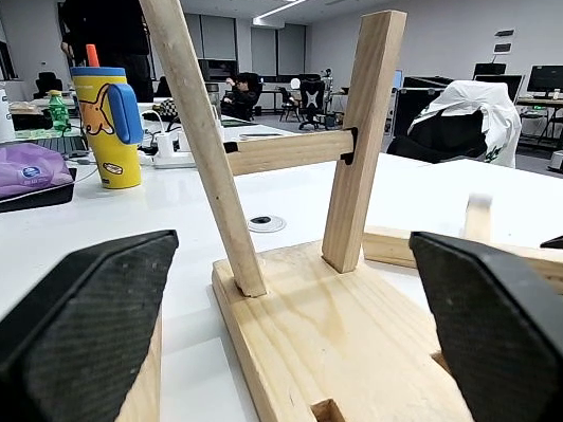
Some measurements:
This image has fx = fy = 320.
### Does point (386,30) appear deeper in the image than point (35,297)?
Yep

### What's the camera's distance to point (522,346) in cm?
5.3 centimeters

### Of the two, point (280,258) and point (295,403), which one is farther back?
Point (280,258)

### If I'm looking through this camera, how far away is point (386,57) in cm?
23.9 centimeters

